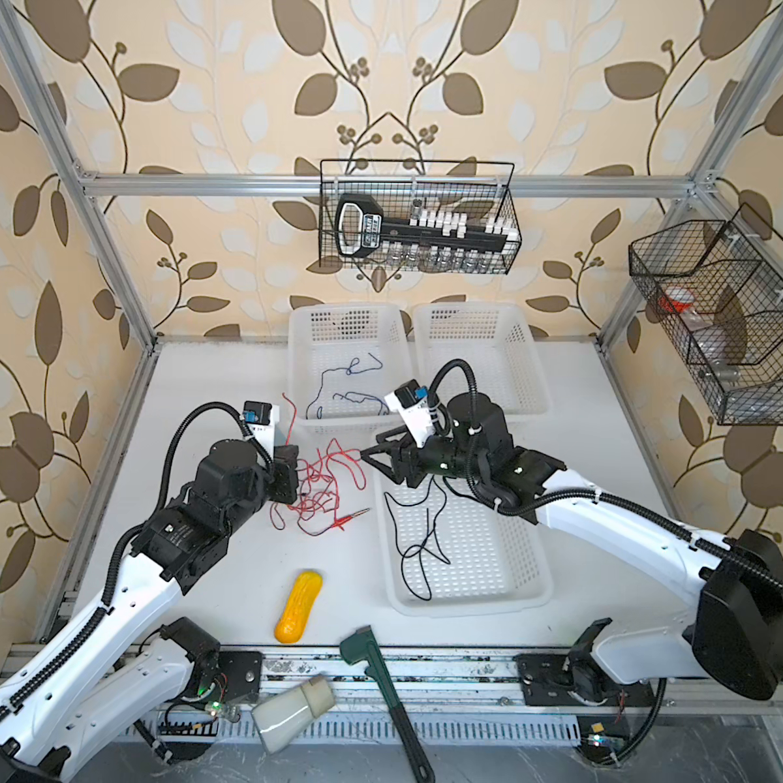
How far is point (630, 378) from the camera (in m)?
1.188
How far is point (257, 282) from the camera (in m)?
1.129
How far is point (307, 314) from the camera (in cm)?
115.0
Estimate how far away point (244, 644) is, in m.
0.796
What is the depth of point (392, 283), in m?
1.128
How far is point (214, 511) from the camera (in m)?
0.548
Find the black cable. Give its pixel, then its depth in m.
(430, 526), 0.906 m
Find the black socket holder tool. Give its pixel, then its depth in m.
(361, 226), 0.851 m
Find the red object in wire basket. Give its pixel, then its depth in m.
(680, 299), 0.817 m
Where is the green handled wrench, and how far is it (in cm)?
(361, 645), 77.5 cm
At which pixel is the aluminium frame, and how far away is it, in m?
(256, 675), 0.752 m
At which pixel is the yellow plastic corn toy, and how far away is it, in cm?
(305, 594), 80.3 cm
